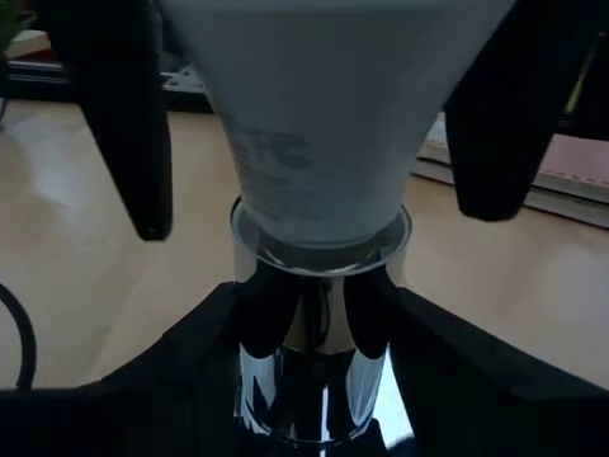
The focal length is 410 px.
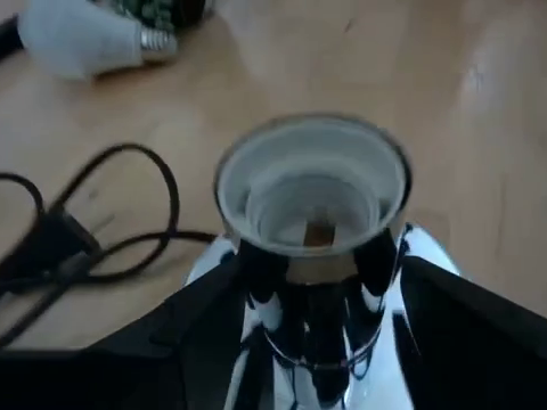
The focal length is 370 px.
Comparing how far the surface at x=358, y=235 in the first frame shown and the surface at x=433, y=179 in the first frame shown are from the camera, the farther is the surface at x=433, y=179 in the first frame shown.
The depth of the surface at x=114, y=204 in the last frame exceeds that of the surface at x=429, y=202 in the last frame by 3.1 cm.
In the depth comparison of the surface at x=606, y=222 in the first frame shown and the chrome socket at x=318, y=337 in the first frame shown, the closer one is the chrome socket at x=318, y=337 in the first frame shown.
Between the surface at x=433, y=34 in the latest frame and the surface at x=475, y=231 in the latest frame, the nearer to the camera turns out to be the surface at x=475, y=231 in the latest frame.
